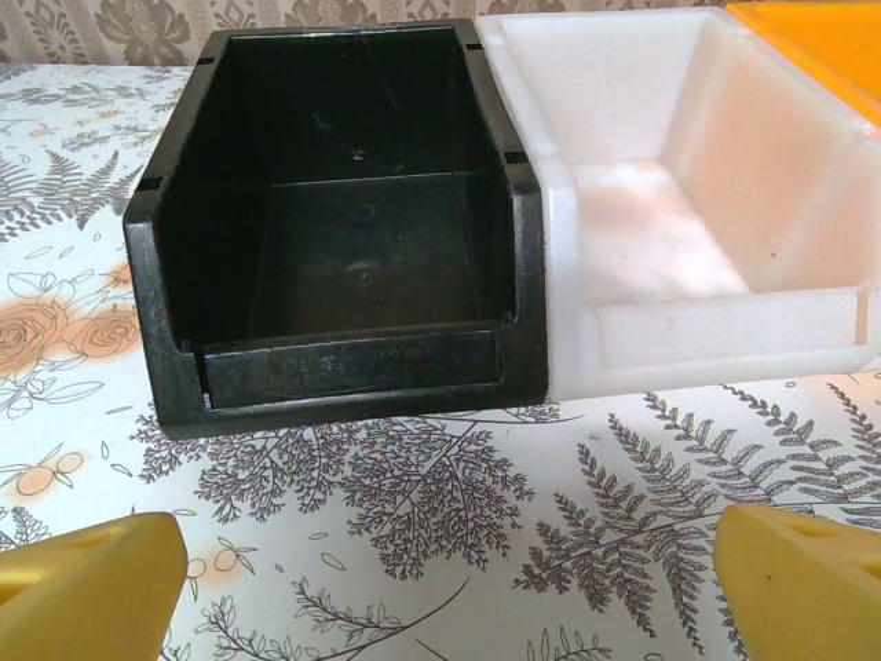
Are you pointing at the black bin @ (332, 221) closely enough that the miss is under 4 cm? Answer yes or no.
No.
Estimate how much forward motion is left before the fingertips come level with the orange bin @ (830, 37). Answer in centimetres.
23.1 cm.
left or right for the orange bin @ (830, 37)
Right.
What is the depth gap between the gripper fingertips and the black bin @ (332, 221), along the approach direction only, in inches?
7.9 in.
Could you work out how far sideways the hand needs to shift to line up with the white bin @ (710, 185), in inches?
5.2 in to the right.
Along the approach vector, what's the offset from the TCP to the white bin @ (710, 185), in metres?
0.199 m.
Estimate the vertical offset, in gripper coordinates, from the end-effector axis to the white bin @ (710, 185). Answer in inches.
1.0 in up.
